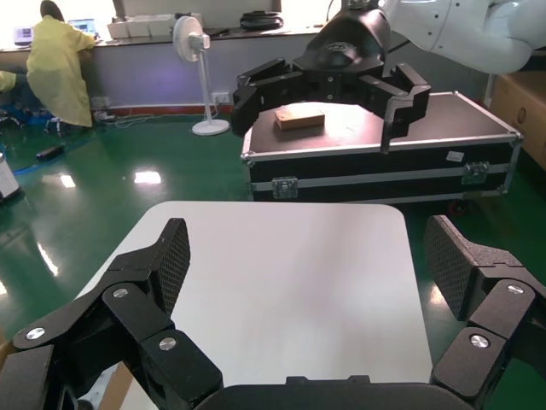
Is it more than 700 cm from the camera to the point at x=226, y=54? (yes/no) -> no
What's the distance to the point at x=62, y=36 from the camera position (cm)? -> 332.7 cm
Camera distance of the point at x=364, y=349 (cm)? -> 49.9 cm
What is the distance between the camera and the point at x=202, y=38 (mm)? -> 2684 mm
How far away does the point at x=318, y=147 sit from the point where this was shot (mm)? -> 1731 mm
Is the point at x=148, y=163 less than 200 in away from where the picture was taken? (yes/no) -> yes
